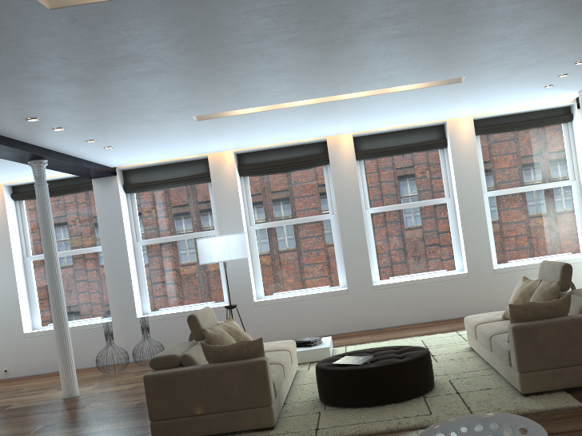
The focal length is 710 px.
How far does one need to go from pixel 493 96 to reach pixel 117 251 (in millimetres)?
6026

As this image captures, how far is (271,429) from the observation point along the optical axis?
221 inches

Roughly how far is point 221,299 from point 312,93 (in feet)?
15.7

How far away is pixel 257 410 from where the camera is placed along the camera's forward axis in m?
5.60

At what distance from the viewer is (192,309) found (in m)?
11.1

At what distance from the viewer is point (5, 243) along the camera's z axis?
11229 millimetres

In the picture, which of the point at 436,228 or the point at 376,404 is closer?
the point at 376,404

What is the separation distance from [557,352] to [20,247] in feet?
29.0

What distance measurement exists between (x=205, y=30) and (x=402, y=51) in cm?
200

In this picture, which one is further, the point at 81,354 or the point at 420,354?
the point at 81,354

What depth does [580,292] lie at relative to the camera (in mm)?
6096

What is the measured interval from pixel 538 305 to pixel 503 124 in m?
5.90

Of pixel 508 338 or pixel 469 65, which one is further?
pixel 469 65

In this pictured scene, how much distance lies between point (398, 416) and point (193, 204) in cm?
664

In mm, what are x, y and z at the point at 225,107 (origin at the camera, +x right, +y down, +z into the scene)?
(-684, -1167, 7583)

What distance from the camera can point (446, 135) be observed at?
10907mm

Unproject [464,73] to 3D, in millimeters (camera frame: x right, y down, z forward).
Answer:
(1834, -1520, 7448)

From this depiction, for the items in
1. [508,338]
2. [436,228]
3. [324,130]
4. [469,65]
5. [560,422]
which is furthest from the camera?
[436,228]

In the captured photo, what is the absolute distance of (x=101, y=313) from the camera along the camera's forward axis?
11.4 metres

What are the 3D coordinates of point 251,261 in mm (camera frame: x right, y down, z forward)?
(-620, 688, 11196)

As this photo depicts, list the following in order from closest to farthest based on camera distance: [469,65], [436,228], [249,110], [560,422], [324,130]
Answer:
[560,422], [469,65], [249,110], [324,130], [436,228]

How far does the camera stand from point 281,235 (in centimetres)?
1121

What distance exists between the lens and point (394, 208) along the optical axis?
11.1m
